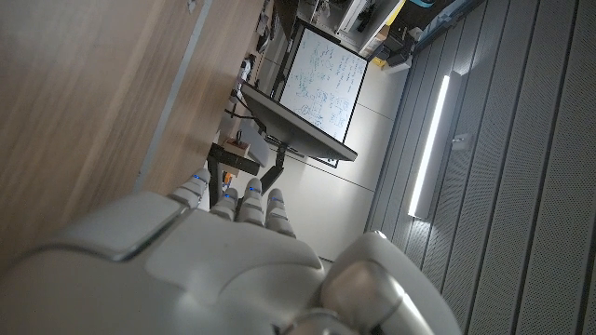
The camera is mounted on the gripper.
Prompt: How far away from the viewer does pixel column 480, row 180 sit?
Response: ~139 cm

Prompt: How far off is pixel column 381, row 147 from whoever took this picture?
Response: ~247 cm

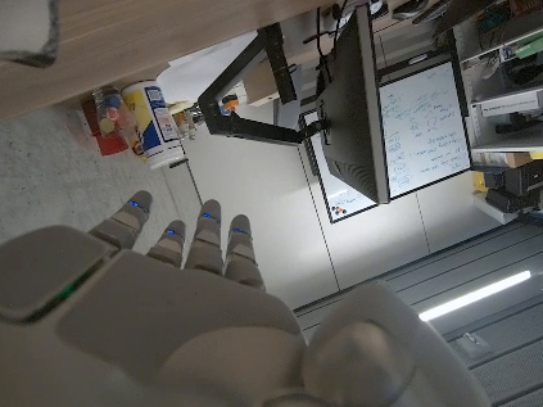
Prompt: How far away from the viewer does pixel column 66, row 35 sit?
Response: ~32 cm

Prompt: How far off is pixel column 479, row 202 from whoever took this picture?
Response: ~245 cm

